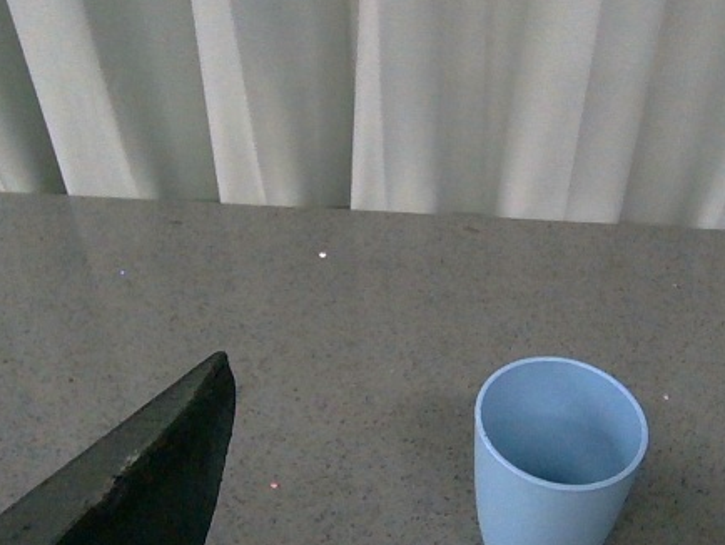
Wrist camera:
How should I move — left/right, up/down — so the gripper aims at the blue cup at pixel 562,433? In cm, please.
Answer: 5.6 to the right, 20.4 down
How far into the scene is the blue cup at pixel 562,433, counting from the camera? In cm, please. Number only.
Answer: 36.2
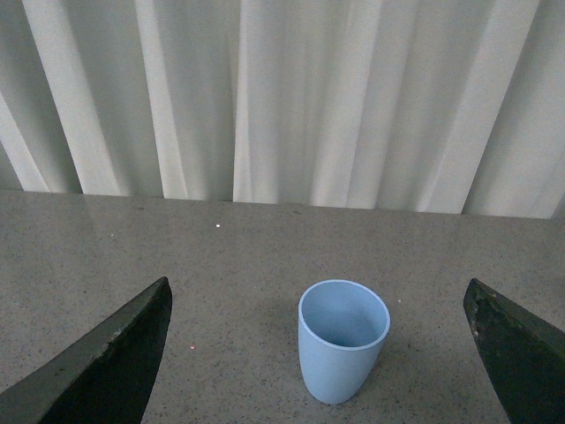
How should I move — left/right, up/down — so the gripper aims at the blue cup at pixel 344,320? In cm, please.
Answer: 5.6 to the right, 20.4 down
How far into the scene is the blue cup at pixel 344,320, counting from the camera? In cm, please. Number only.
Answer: 36.2
